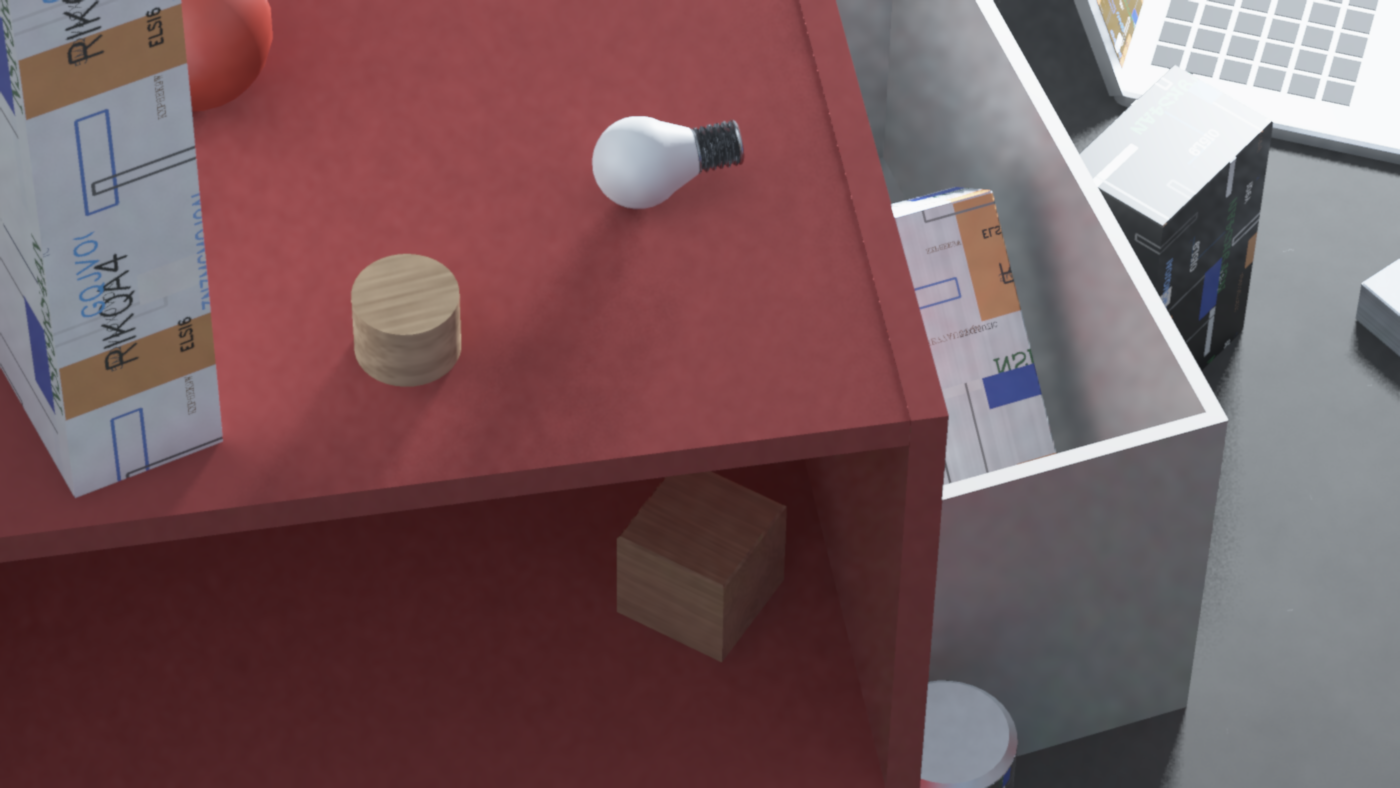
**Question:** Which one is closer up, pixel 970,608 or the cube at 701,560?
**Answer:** The cube at 701,560.

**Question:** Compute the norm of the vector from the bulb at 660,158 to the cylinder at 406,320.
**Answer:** 12 centimetres.

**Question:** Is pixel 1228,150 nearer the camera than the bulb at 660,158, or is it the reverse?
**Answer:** The bulb at 660,158.

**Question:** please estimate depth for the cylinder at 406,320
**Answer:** 171 centimetres.

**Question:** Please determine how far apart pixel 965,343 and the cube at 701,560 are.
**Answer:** 56 centimetres.

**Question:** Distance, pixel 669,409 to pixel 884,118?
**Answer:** 97 centimetres.

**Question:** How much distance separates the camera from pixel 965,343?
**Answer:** 243 centimetres.

